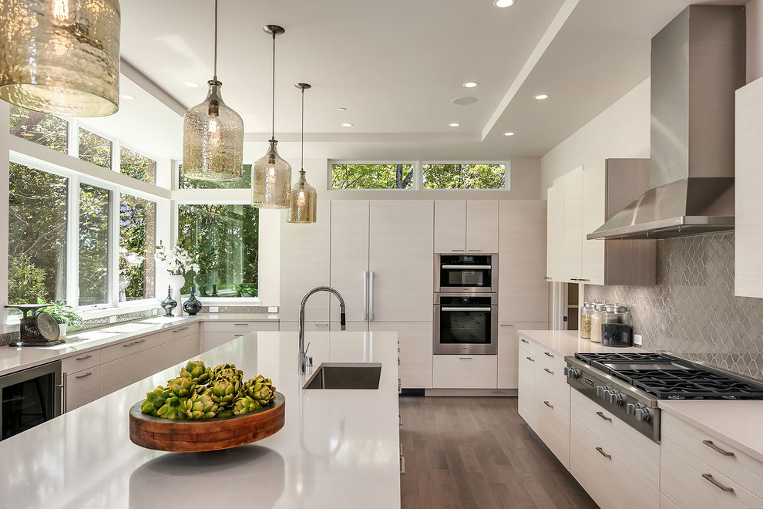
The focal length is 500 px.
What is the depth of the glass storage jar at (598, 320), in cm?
360.2
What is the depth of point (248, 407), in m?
1.31
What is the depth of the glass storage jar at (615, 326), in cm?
342.8
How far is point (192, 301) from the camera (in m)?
5.52
